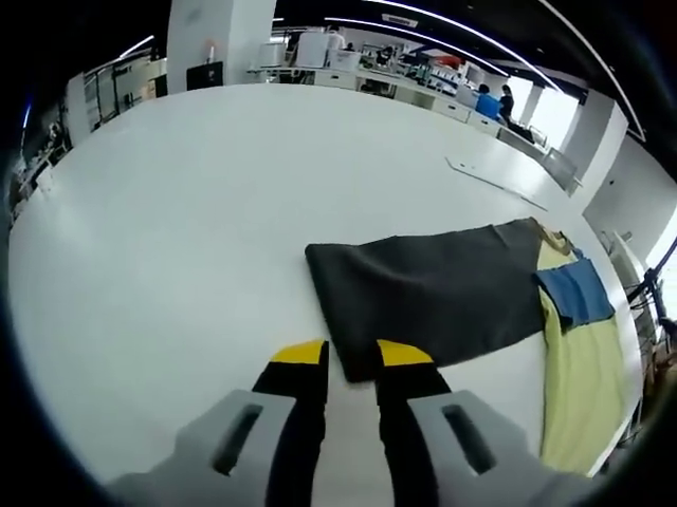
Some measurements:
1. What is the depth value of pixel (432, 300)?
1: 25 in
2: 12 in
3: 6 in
3
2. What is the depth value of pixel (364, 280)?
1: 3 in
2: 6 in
2
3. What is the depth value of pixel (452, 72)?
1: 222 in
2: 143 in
2
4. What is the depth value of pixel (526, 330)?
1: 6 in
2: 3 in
1
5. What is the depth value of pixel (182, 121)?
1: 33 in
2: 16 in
2
